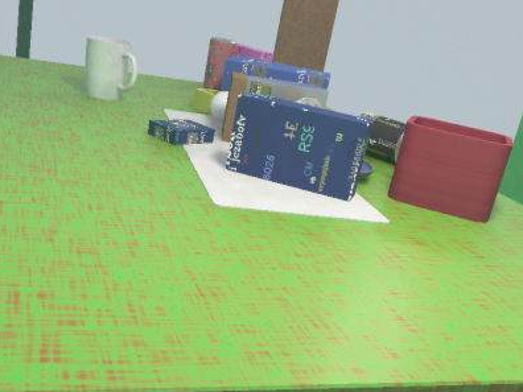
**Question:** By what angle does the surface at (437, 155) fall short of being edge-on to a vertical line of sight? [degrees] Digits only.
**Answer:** 0

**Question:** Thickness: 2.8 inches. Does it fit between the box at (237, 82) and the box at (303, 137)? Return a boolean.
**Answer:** True

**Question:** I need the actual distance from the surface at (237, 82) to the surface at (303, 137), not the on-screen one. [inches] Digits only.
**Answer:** 9.2

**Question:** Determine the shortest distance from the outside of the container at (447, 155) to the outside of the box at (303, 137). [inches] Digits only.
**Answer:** 2.4

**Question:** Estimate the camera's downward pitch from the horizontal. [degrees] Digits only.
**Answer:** 16

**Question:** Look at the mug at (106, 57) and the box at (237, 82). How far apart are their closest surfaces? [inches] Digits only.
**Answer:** 8.2

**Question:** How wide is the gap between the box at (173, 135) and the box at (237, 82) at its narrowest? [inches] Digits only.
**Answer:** 1.1

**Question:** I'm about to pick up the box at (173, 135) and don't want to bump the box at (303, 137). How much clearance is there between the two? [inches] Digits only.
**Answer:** 4.1

